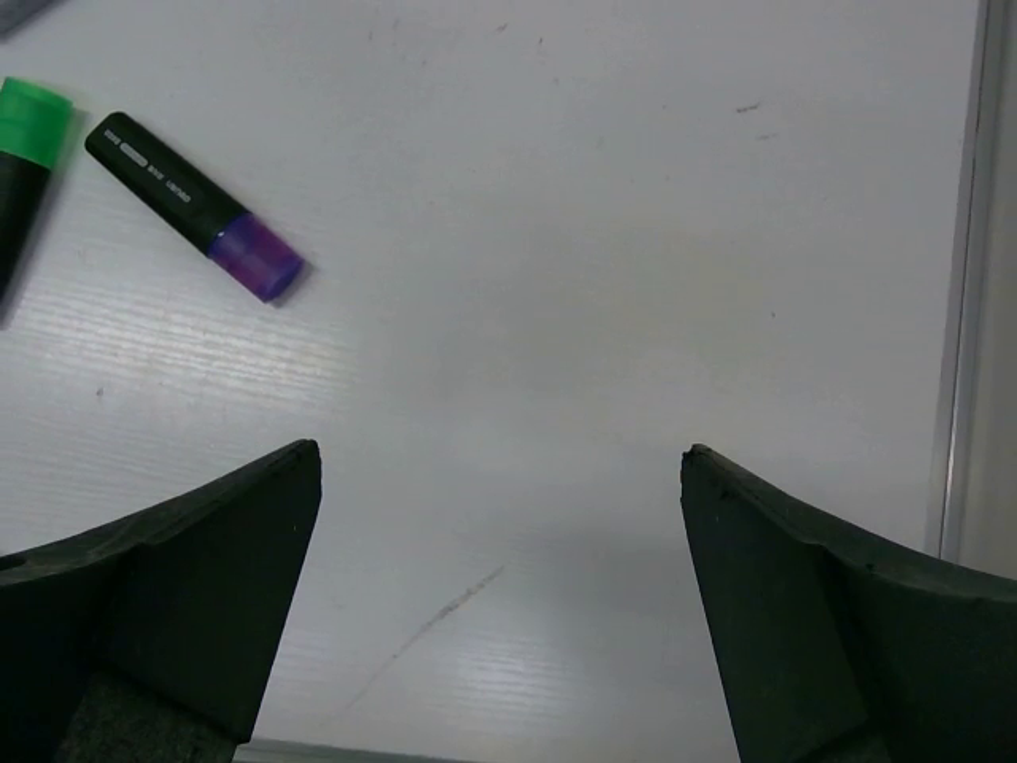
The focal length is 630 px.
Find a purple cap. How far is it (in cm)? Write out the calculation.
Pixel: (245, 250)
Edge pixels: (237, 280), (275, 235)
Size in pixels = √((275 - 237)² + (280 - 235)²) = 59 px
True size ≈ 2.6 cm
Distance = focal length · true size / size in pixels = 630 · 2.6 / 59 = 27.8 cm
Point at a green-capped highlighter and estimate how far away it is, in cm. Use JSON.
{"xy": [37, 115], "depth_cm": 26.2}
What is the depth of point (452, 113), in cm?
29.8
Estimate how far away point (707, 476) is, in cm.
12.7
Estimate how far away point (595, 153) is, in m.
0.304
